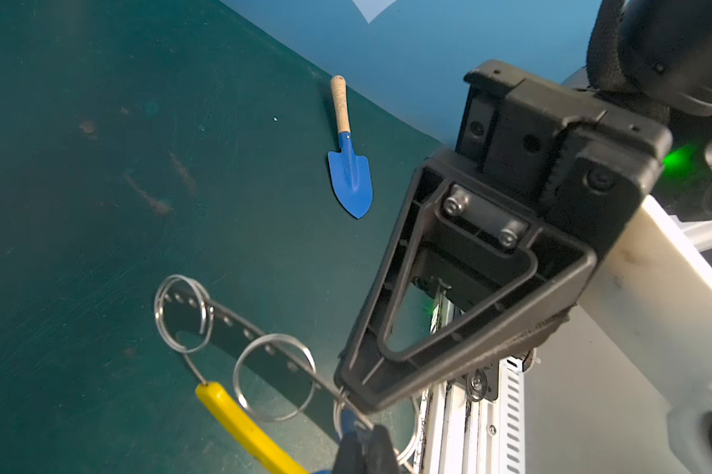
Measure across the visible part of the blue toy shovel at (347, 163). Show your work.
Real size ≈ 21.1 cm
Opposite edges: (333, 76), (357, 218)
Size in the image = sqrt((357 - 333)^2 + (218 - 76)^2) = 144 px
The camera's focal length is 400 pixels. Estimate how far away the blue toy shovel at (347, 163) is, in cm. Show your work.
Depth = focal length * real size / size in the image = 400 * 21.1 / 144 = 58.6 cm
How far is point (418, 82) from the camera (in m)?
0.649
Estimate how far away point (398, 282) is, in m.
0.124
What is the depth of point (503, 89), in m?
0.131
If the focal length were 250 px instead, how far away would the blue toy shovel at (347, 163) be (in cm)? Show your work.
Depth = focal length * real size / size in the image = 250 * 21.1 / 144 = 36.6 cm
